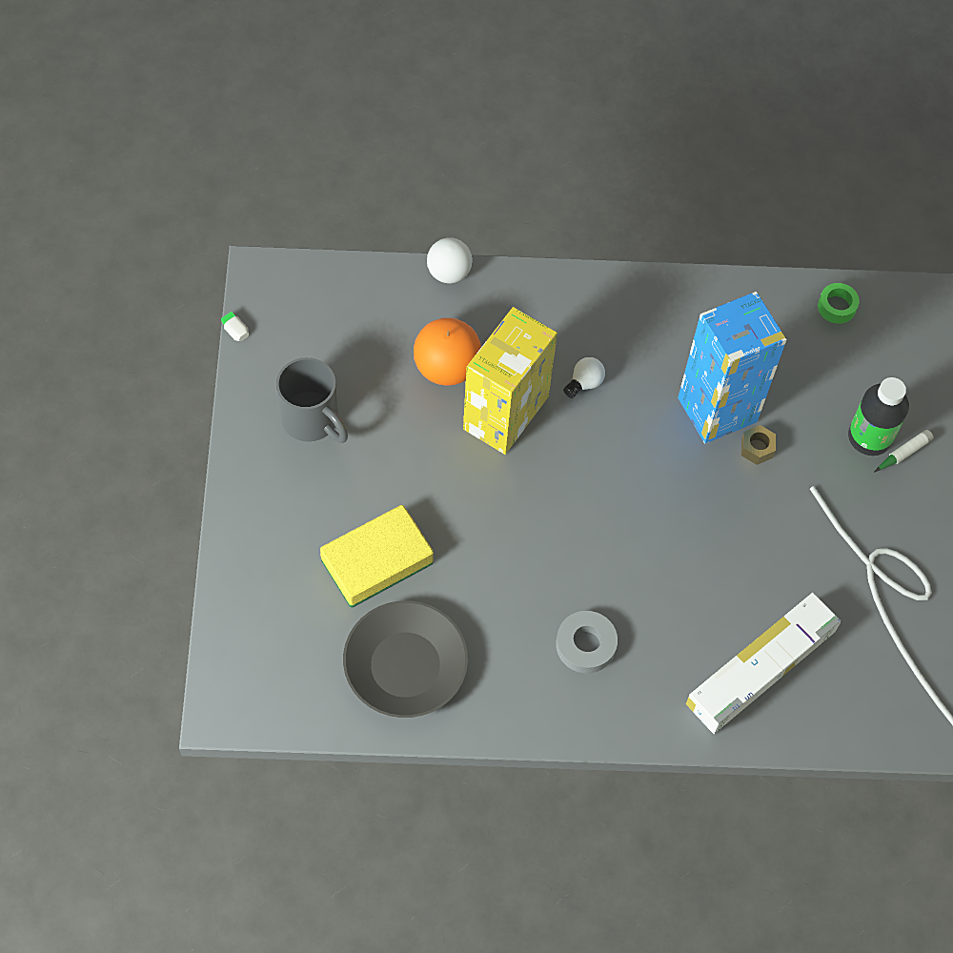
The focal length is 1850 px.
(1) How far off is the box at (509, 379) from whoever took this picture? Round it.
Solution: Around 2.1 m.
(2) How far is the spot at pixel (448, 578) from the sponge at (376, 556)? Round it.
Solution: Around 0.1 m.
(3) Which one is closer to the lens, the plug at (234, 327) or the spot at pixel (901, 209), in this image?
Solution: The plug at (234, 327).
(4) Does the camera see the spot at pixel (491, 204) at a greater distance than the sponge at (376, 556)?
Solution: Yes.
